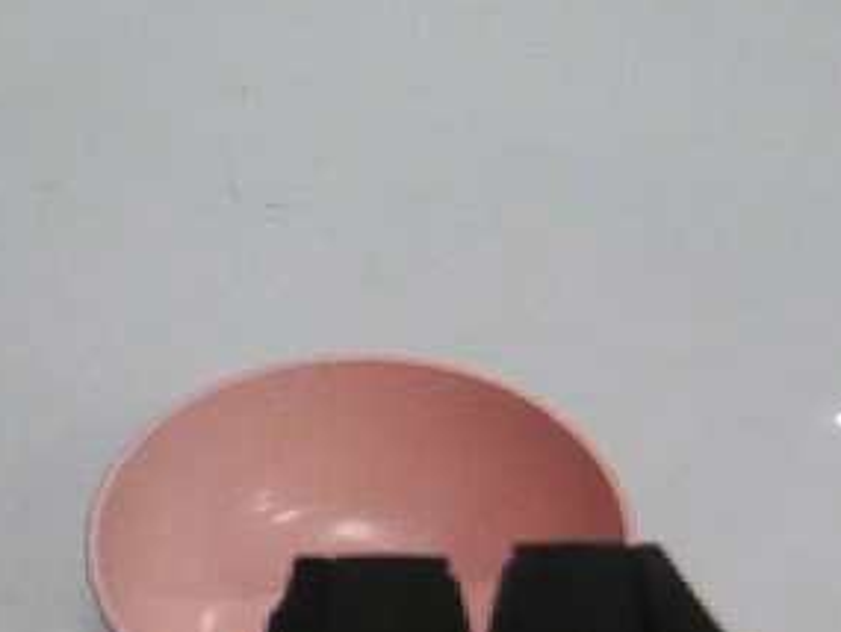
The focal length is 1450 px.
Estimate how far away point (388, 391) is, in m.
0.41
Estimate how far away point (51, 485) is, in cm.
44.7
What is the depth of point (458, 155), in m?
0.65
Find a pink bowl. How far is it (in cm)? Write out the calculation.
Location: (326, 453)
Endpoints: (95, 594), (582, 440)
Apparent size = √((582 - 95)² + (594 - 440)²) = 511 px
Actual size ≈ 13.5 cm
Distance = focal length · actual size / apparent size = 1450 · 13.5 / 511 = 38.3 cm
